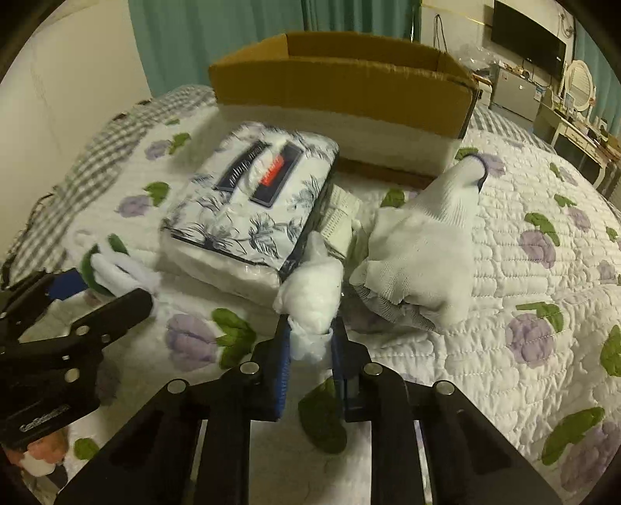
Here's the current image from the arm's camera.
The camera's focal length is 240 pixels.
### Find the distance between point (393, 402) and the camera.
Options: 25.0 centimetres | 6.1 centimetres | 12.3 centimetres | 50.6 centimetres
6.1 centimetres

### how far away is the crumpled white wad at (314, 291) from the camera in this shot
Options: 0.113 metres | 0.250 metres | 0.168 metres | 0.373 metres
0.113 metres

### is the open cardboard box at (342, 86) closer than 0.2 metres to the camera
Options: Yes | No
Yes

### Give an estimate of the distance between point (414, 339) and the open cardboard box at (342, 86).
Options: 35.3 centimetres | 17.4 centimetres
17.4 centimetres

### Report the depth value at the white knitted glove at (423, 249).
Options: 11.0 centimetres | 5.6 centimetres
11.0 centimetres

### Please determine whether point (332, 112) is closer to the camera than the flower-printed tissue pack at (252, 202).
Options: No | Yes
No

